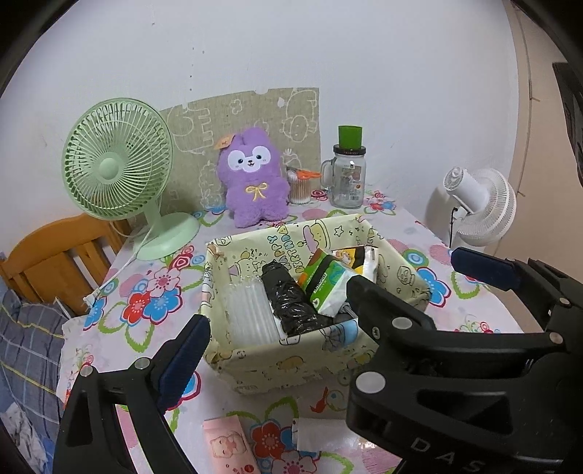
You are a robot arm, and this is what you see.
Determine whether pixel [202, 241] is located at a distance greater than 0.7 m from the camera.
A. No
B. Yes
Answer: A
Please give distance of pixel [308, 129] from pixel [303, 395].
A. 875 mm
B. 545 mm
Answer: B
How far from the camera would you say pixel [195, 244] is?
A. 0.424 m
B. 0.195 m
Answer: A
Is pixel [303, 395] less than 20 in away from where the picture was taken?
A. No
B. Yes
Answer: B
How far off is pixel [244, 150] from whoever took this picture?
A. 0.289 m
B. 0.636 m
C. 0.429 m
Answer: C
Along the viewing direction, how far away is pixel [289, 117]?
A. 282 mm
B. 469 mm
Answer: B
